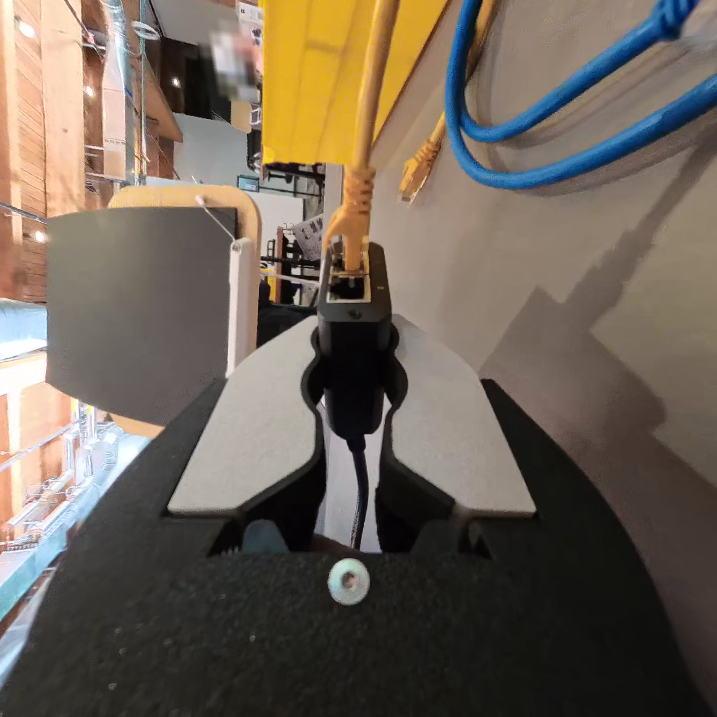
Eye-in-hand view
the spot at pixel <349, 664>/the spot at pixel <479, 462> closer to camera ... spot at pixel <349, 664>
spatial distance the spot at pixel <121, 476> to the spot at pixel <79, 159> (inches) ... 235.1
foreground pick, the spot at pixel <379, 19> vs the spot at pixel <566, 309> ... spot at pixel <379, 19>
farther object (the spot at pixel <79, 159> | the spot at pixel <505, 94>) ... spot at pixel <79, 159>
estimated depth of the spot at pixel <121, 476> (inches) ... 2.7
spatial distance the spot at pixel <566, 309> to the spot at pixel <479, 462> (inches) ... 2.8
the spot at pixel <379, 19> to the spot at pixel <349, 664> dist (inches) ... 4.7
